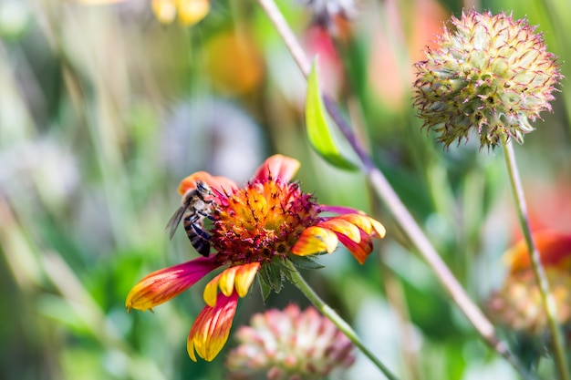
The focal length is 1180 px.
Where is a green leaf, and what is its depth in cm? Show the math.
Pixel: (321, 125)
Endpoints: (314, 59), (335, 166)
Apparent size = √((335 − 314)² + (166 − 59)²) = 109 px
True size ≈ 1.9 cm
Depth = focal length × true size ÷ apparent size = 1180 × 1.9 ÷ 109 = 20.6 cm
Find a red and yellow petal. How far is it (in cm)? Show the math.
Pixel: (168, 282)
Endpoints: (125, 304), (214, 261)
Apparent size = √((214 − 125)² + (304 − 261)²) = 99 px
True size ≈ 1.7 cm
Depth = focal length × true size ÷ apparent size = 1180 × 1.7 ÷ 99 = 20.3 cm
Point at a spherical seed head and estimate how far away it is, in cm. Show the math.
Pixel: (485, 79)
Endpoints: (420, 114), (544, 48)
Apparent size = √((544 − 420)² + (114 − 48)²) = 140 px
True size ≈ 2.2 cm
Depth = focal length × true size ÷ apparent size = 1180 × 2.2 ÷ 140 = 18.5 cm
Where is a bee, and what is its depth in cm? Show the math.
Pixel: (194, 217)
Endpoints: (194, 248), (197, 180)
Apparent size = √((197 − 194)² + (248 − 180)²) = 68 px
True size ≈ 1.3 cm
Depth = focal length × true size ÷ apparent size = 1180 × 1.3 ÷ 68 = 22.6 cm
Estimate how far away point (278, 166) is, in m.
0.22
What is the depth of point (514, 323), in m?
0.23
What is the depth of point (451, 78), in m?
0.19
